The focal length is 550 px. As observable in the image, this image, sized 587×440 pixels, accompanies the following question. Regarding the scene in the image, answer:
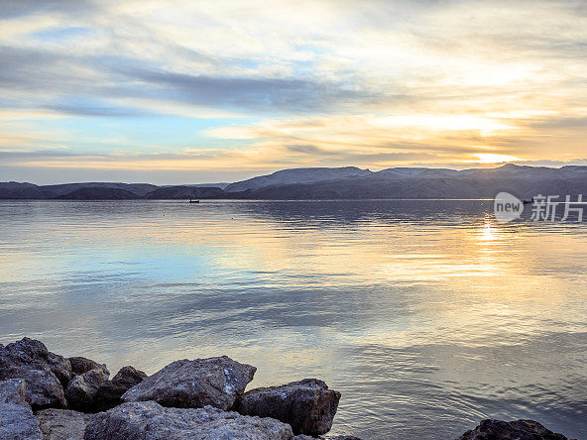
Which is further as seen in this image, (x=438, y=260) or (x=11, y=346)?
(x=438, y=260)

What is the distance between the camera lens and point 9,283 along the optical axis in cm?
1826

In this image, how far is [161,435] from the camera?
196 inches

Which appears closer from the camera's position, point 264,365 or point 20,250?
point 264,365

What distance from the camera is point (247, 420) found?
5118mm

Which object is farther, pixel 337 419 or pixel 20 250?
pixel 20 250

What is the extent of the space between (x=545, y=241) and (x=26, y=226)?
43.1 metres

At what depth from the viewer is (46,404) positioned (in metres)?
7.17

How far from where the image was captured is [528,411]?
25.1ft

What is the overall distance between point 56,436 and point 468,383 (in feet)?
19.4

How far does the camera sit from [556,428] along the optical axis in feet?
23.6

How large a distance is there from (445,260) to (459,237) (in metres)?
12.6

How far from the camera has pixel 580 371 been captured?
29.6ft

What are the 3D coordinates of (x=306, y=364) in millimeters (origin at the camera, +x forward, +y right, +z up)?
(9644, 242, -2534)

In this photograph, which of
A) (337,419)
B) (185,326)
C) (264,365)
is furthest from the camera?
(185,326)

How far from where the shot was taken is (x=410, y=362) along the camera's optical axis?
963cm

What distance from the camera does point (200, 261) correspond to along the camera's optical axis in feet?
78.7

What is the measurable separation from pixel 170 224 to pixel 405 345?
44578 millimetres

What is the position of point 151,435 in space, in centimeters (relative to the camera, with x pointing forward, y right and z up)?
(499, -127, -193)

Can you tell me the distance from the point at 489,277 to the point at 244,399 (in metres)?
13.7

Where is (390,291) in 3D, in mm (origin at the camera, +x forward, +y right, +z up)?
(15879, 2831, -2101)

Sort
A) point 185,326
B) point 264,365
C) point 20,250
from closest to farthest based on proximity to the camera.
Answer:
point 264,365 < point 185,326 < point 20,250

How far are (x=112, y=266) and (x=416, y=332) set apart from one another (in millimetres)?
14974
